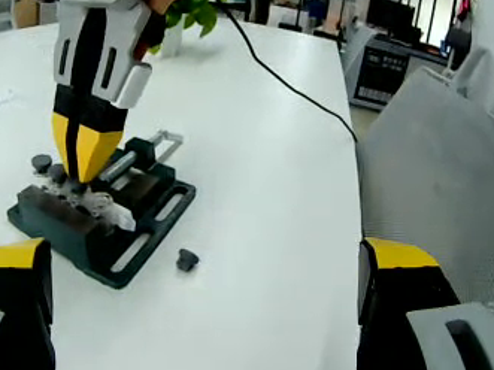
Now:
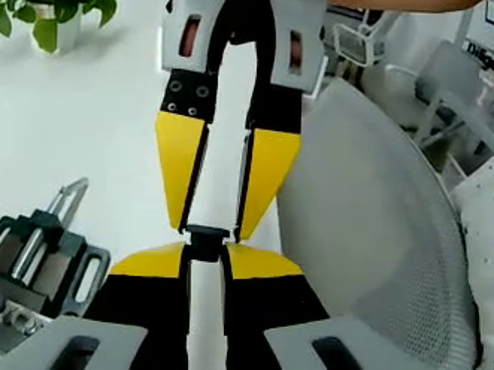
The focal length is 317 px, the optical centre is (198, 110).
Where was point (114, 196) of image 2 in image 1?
[206, 152]
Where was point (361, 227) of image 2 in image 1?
[439, 184]
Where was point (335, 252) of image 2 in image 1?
[413, 212]
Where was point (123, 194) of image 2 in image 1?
[214, 152]
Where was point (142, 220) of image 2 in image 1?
[231, 172]
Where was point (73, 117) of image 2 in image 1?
[173, 98]
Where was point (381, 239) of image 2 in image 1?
[457, 190]
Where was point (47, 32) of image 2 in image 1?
hidden
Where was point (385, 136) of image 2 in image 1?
[457, 105]
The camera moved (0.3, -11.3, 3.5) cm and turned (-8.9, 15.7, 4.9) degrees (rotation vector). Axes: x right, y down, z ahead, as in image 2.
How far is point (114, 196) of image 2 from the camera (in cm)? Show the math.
Same point in image 1: (206, 152)
Lens distortion: too large to triangulate
Depth: about 37.8 cm
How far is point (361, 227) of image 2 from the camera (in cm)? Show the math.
Same point in image 1: (439, 184)
Lens distortion: too large to triangulate
Depth: about 29.4 cm
